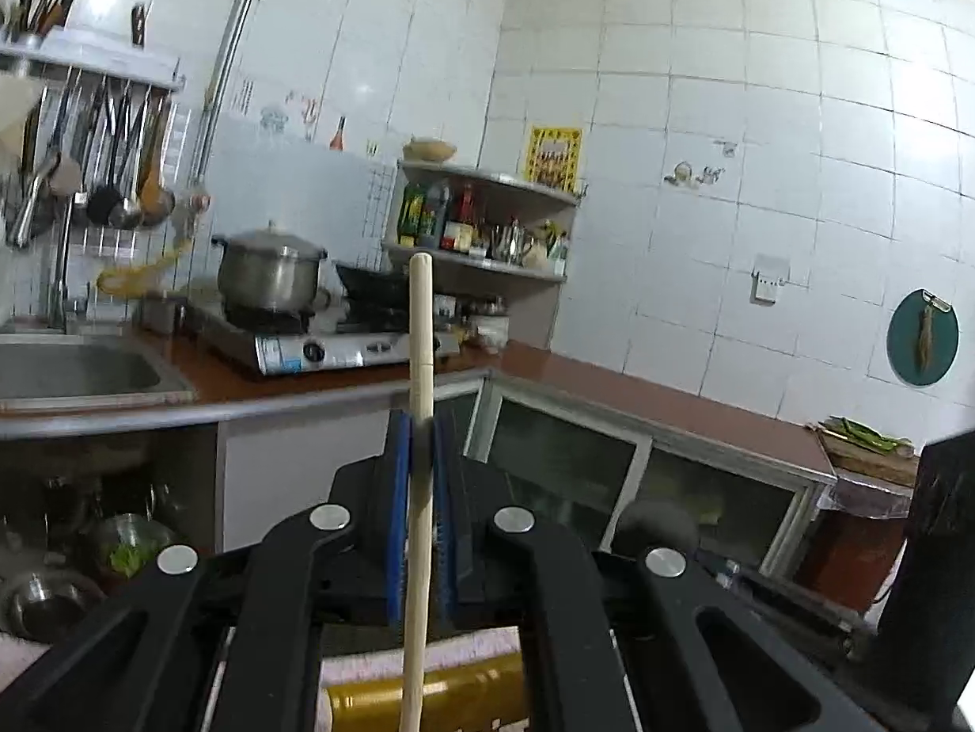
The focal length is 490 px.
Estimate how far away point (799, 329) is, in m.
1.358
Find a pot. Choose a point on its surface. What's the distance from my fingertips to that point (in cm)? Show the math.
Where the fingertips would meet: pixel (418, 432), depth ≈ 13.1 cm
Pot: pixel (268, 269), depth ≈ 104.7 cm
Ahead = object depth − fingertip depth = 104.7 − 13.1 = 91.6 cm
Right of the fingertips ≈ -33.3 cm
Down from the fingertips ≈ -11.2 cm
Distance = √(ahead² + right² + down²) = √(91.6² + (-33.3)² + (-11.2)²) = 98.1 cm
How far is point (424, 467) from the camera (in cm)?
11.5
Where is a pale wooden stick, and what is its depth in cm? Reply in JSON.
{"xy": [422, 276], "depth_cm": 15.0}
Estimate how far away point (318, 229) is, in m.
1.612
